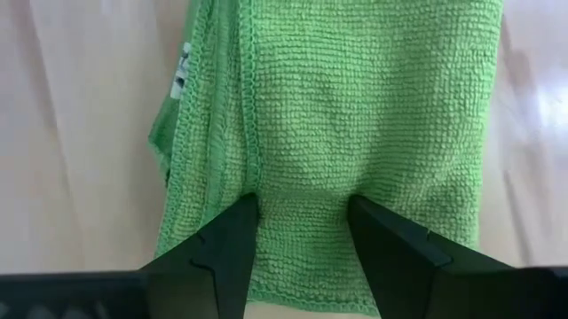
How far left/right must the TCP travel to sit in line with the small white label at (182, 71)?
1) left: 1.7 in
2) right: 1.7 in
1
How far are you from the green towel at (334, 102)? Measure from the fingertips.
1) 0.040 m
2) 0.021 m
1
